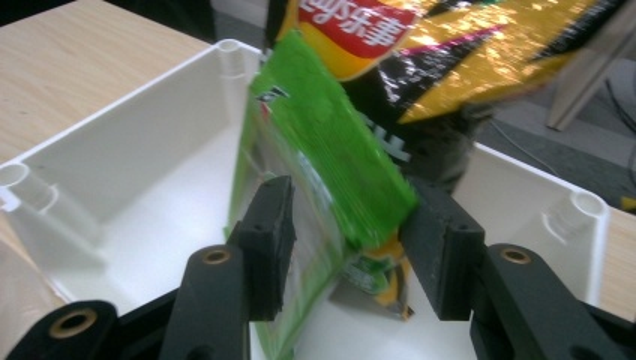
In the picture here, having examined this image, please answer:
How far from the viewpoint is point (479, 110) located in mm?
118

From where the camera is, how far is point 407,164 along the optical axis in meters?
0.135

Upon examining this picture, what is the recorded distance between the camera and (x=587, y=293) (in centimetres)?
15.1

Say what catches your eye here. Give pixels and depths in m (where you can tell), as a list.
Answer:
- black-and-yellow chip bag [450,45]: 0.118 m
- white plastic tray [141,150]: 0.247 m
- glossy green snack packet [315,173]

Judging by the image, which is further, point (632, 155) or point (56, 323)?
point (632, 155)

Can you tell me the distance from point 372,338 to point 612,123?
65.95 inches

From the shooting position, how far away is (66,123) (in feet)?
1.045

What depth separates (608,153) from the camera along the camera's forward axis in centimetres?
123.3

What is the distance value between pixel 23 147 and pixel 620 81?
6.705 ft

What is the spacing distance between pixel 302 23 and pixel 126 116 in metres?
0.147

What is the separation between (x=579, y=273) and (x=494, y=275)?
0.141 meters

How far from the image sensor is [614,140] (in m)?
1.279

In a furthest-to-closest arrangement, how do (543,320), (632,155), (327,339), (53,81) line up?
1. (632,155)
2. (53,81)
3. (327,339)
4. (543,320)

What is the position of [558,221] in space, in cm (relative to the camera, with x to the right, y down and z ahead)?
(14.2, 2.4, 19.1)

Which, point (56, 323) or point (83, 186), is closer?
point (56, 323)

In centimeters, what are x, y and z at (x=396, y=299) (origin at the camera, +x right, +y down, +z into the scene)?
(4.9, 7.4, 20.3)

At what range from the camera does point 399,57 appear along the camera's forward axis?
126 millimetres

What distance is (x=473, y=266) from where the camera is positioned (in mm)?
73
